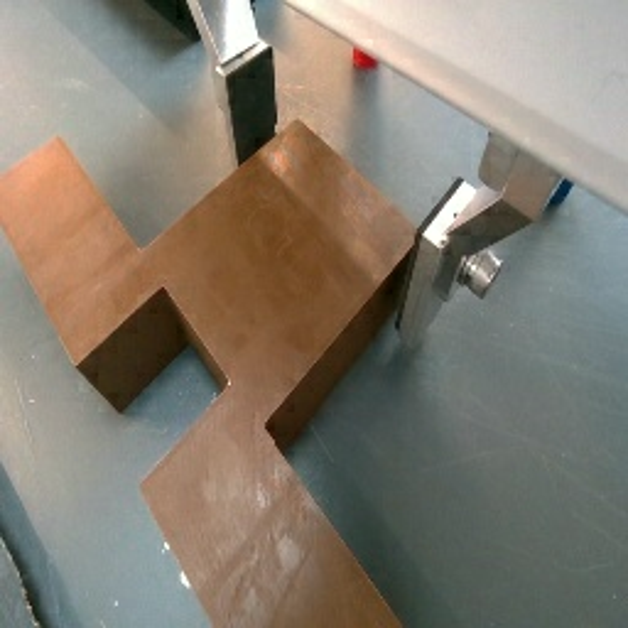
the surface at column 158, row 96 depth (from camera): 20.0 cm
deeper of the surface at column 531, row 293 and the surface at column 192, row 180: The surface at column 192, row 180
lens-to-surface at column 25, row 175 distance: 13.8 cm
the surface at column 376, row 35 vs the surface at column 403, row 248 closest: The surface at column 376, row 35
